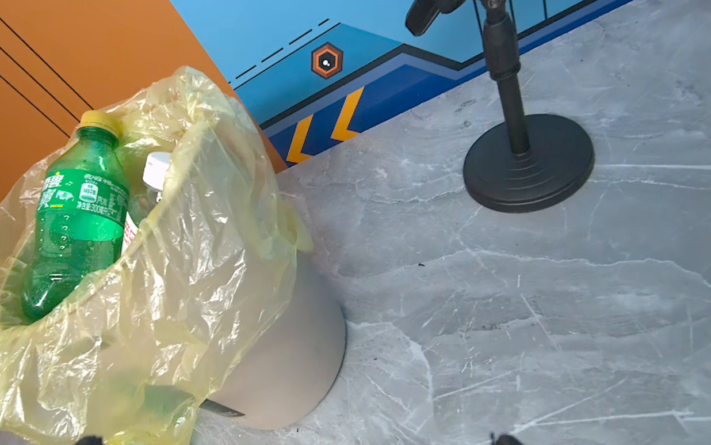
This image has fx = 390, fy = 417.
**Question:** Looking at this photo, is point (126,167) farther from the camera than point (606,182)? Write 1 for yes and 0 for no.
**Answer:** 0

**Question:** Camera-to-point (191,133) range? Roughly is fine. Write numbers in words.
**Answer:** Twenty-two centimetres.

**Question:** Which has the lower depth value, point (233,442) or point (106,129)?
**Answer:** Point (106,129).

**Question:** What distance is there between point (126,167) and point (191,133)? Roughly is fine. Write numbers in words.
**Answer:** Fifteen centimetres.

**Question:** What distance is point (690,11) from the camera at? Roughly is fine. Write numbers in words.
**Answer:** Forty-six centimetres.

